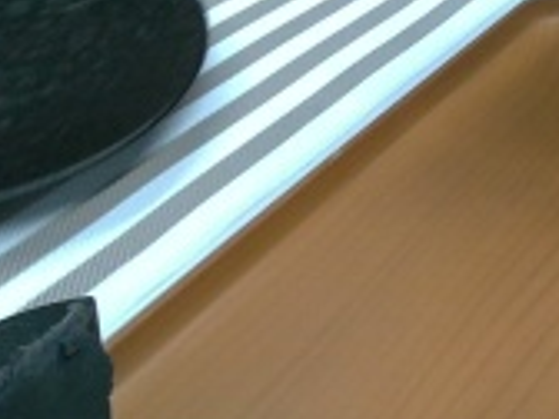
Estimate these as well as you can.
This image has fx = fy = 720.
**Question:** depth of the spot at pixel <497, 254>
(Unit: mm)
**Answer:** About 243 mm.

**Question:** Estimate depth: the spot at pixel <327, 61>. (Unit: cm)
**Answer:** About 33.7 cm.

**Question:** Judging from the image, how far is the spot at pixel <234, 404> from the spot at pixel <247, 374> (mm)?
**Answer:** About 10 mm.

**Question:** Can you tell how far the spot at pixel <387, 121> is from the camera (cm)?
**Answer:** About 28.2 cm.

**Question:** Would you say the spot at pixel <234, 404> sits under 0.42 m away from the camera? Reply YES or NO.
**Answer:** YES.

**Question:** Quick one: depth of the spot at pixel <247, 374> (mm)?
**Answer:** About 210 mm.

